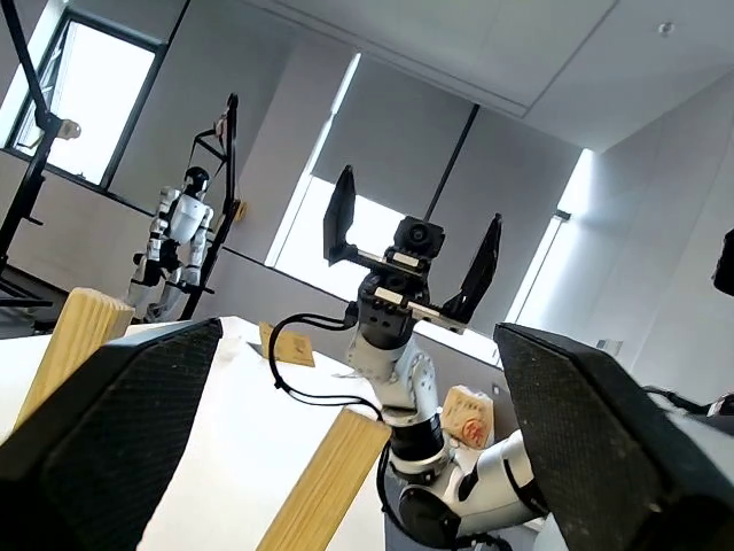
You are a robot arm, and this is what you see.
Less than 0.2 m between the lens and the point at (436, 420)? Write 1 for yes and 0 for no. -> 0
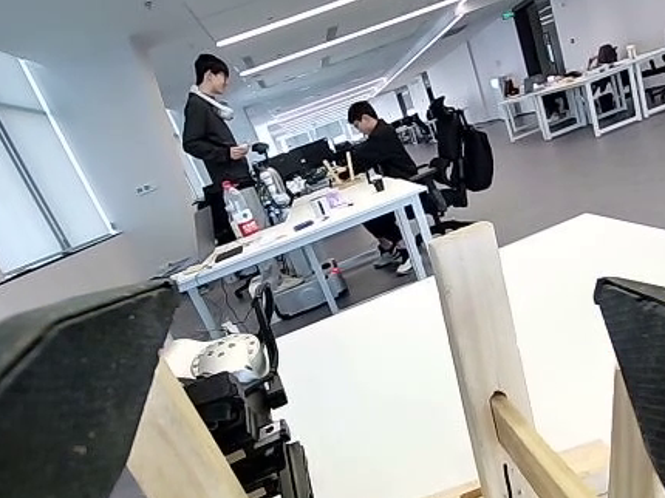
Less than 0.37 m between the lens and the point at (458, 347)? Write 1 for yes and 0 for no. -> 1
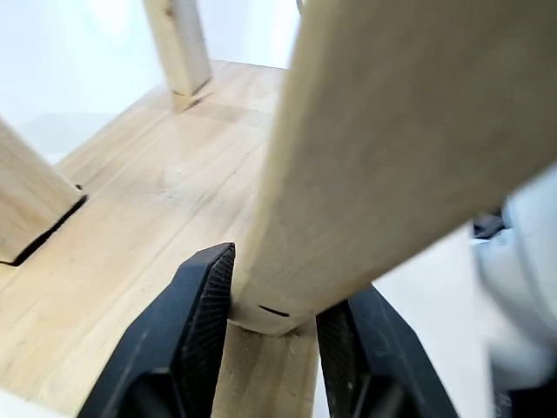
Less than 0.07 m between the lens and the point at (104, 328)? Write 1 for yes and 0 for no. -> 0
